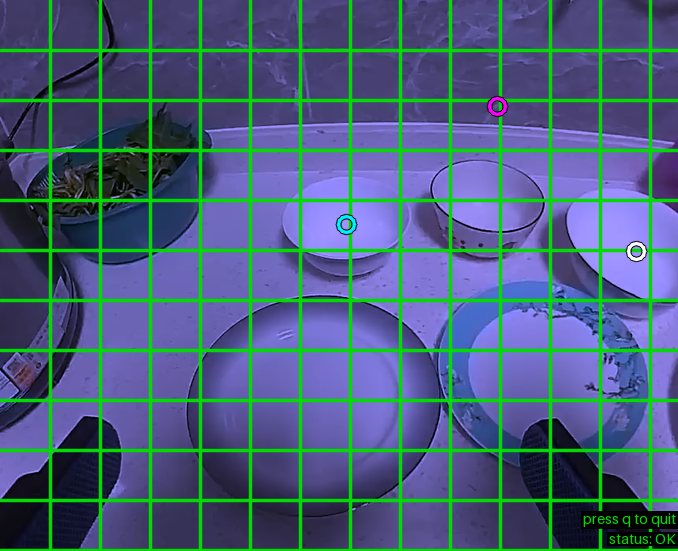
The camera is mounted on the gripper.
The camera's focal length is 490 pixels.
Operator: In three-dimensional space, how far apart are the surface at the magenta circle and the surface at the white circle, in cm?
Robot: Somewhere around 23.3 cm.
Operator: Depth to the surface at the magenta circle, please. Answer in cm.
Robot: About 53.1 cm.
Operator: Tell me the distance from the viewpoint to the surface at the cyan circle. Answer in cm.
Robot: The camera is 51.0 cm from the surface at the cyan circle.
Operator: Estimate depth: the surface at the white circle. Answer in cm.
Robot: Depth: 47.6 cm.
